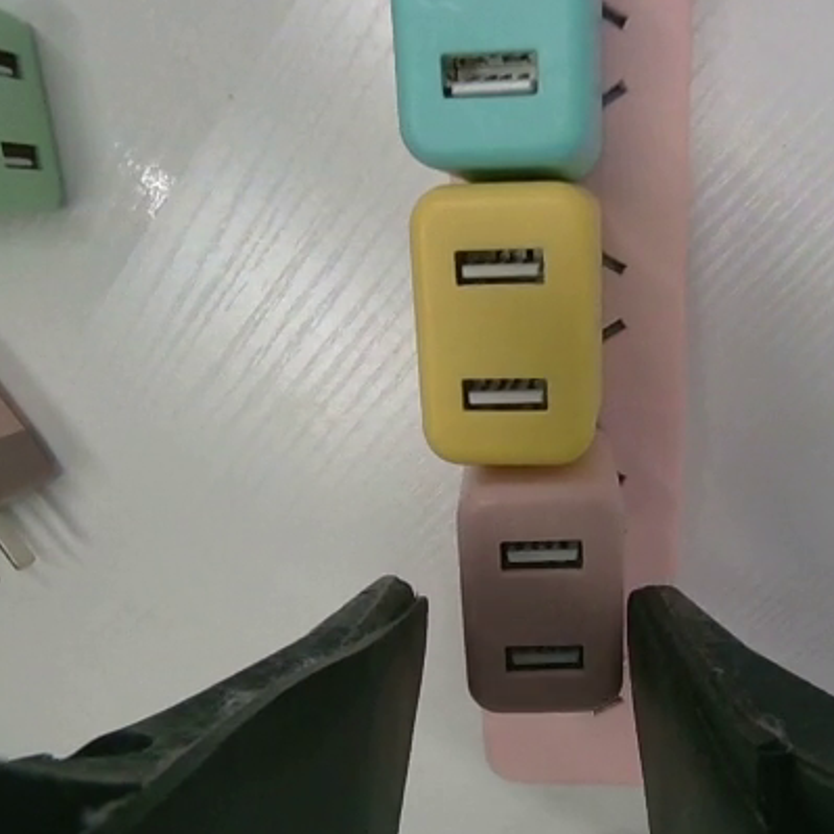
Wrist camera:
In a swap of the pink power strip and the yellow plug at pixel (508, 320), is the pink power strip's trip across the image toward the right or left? left
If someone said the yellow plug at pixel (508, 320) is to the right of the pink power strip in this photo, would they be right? no
